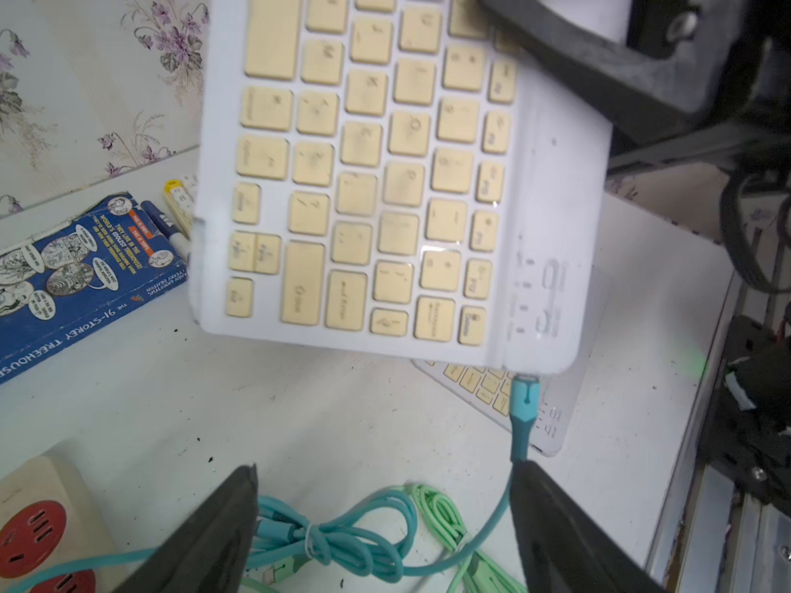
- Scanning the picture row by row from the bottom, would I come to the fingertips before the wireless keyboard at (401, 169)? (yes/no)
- yes
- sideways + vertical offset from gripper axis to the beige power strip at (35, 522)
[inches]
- left 8.7in and down 4.9in
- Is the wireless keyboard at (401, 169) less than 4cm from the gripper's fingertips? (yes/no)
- no
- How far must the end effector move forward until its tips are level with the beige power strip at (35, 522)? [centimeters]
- roughly 6.2cm
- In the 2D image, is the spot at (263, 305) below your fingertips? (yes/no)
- no
